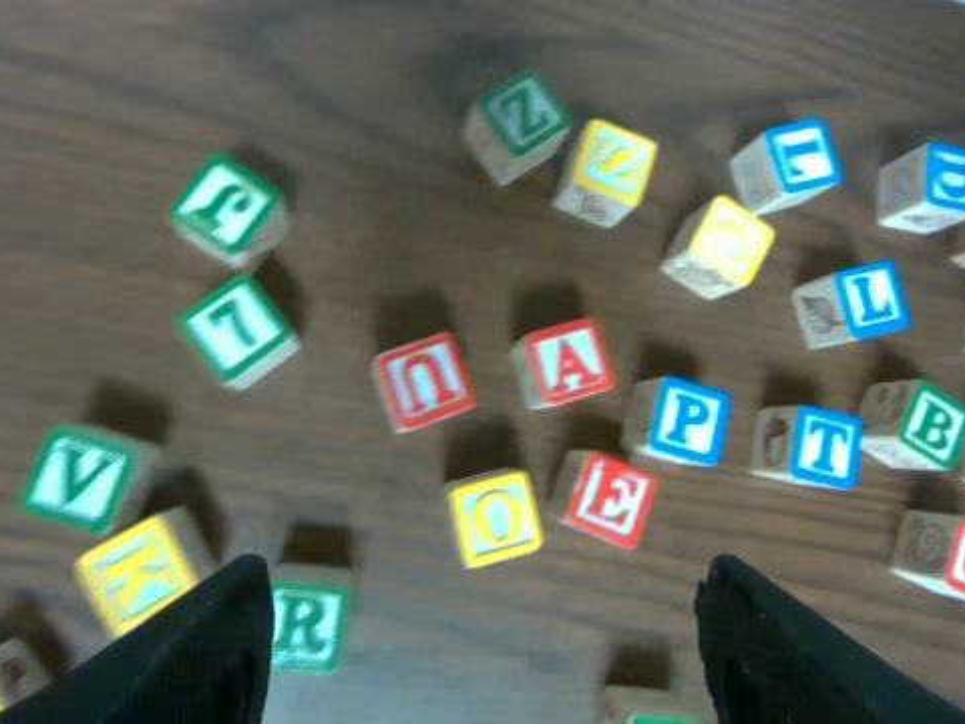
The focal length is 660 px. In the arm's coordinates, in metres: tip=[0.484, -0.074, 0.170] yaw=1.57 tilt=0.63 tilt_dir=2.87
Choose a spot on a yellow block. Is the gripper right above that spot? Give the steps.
Yellow block: pixel (491, 503)
Where the gripper would land: (395, 508)
Offset right in the picture ≈ 0.033 m
Offset up in the picture ≈ 0.003 m
Picture right, in the arm's axes = (cos(yaw), sin(yaw)) = (cos(1.57), sin(1.57)) = (0.001, 1.000)
Picture up, in the arm's axes = (-sin(yaw), cos(yaw)) = (-1.000, 0.001)
Move = offset right × picture right + offset up × picture up = 0.033 × (0.001, 1.000) + 0.003 × (-1.000, 0.001) = (-0.003, 0.033) m
Goal = tip + move = (0.484, -0.074) + (-0.003, 0.033) = (0.481, -0.041) m
Length of the move = √((-0.003)² + 0.033²) = 0.033 m
Lined up (within 0.02 m)? 0.033 ≥ 0.02, so no
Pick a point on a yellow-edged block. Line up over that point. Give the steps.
Yellow-edged block: pixel (151, 562)
Where the gripper would land: (395, 508)
Offset right in the picture ≈ -0.084 m
Offset up in the picture ≈ -0.016 m
Picture right, in the arm's axes = (cos(yaw), sin(yaw)) = (cos(1.57), sin(1.57)) = (0.001, 1.000)
Picture up, in the arm's axes = (-sin(yaw), cos(yaw)) = (-1.000, 0.001)
Move = offset right × picture right + offset up × picture up = -0.084 × (0.001, 1.000) + (-0.016) × (-1.000, 0.001) = (0.016, -0.084) m
Goal = tip + move = (0.484, -0.074) + (0.016, -0.084) = (0.500, -0.158) m
Length of the move = √(0.016² + (-0.084)²) = 0.086 m
Lined up already (within 0.02 m)? 0.086 ≥ 0.02, so no
